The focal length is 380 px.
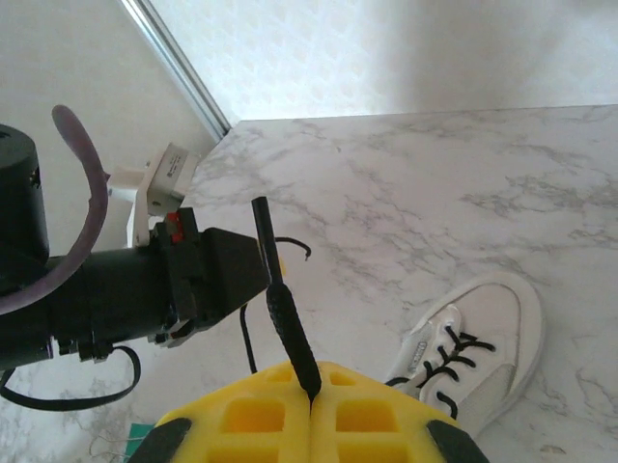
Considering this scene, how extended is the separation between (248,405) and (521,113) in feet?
1.774

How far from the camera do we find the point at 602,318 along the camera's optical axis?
29.7cm

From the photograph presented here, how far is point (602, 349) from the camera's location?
0.283m

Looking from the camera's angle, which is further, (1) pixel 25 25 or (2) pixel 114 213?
(2) pixel 114 213

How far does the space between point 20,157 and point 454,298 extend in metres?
0.296

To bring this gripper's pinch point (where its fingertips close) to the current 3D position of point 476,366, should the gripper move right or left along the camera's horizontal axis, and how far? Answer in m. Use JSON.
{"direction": "right", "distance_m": 0.114}

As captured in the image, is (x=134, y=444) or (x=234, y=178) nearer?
(x=134, y=444)

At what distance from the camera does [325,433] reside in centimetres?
6.1

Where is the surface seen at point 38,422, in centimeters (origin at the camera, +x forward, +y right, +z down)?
(48.7, -35.0, 24.3)

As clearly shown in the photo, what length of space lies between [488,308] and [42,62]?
0.753 meters

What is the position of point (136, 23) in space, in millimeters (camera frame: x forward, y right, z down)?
(727, -332, -408)

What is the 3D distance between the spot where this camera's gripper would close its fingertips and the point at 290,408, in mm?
25

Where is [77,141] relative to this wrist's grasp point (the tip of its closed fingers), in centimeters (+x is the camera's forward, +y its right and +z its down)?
(7.2, -10.2, -7.7)

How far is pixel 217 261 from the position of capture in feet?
0.812

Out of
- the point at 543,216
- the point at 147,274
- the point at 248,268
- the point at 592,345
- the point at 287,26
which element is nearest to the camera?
the point at 147,274

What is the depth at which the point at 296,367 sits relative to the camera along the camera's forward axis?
0.076m

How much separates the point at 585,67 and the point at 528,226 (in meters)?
0.204

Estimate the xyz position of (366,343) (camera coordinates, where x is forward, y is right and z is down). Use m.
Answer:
(0.368, 0.056, 0.106)

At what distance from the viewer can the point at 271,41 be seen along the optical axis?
2.060 feet

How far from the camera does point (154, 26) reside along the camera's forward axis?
73.4 cm

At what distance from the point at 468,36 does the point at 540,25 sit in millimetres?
76

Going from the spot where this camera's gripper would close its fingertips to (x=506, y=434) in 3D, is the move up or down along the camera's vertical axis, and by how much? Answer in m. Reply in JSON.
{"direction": "down", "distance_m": 0.109}

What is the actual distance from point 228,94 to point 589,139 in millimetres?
649

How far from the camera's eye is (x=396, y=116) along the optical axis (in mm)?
605

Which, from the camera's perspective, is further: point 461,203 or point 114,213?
point 114,213

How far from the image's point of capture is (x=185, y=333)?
0.771 feet

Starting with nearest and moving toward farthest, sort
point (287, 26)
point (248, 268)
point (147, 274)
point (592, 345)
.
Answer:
point (147, 274) → point (248, 268) → point (592, 345) → point (287, 26)
